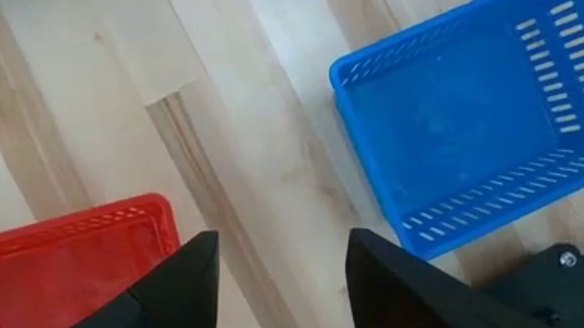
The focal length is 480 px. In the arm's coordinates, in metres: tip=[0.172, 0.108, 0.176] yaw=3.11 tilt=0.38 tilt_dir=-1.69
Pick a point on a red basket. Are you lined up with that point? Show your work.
Red basket: pixel (20, 291)
Where the gripper would land: (247, 205)
Error right in the image ≈ -0.139 m
Error up in the image ≈ -0.053 m
Image right, in the arm's axes = (cos(yaw), sin(yaw)) = (cos(3.11), sin(3.11)) = (-1.000, 0.032)
Image up, in the arm's axes = (-sin(yaw), cos(yaw)) = (-0.032, -1.000)
Move = error right × image right + error up × image up = -0.139 × (-1.000, 0.032) + (-0.053) × (-0.032, -1.000) = (0.141, 0.049) m
Goal = tip + move = (0.172, 0.108) + (0.141, 0.049) = (0.313, 0.157) m
Length of the move = √(0.141² + 0.049²) = 0.149 m
Lined up (within 0.02 m)? 0.149 ≥ 0.02, so no
